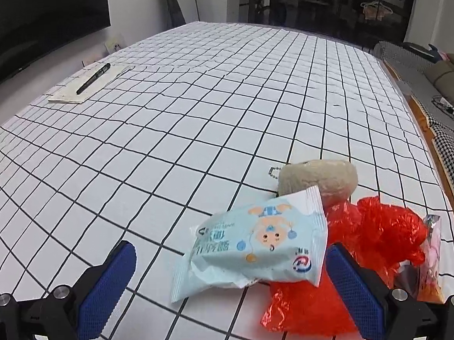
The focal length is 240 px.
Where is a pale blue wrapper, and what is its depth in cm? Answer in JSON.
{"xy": [254, 247], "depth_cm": 13.4}
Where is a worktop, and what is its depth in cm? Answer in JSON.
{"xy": [162, 135], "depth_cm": 29.7}
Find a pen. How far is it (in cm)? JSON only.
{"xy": [94, 78], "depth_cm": 43.2}
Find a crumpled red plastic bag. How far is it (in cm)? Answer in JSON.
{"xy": [366, 247], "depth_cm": 13.0}
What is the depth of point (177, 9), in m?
1.825
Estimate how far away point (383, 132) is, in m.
0.329
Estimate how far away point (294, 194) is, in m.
0.164
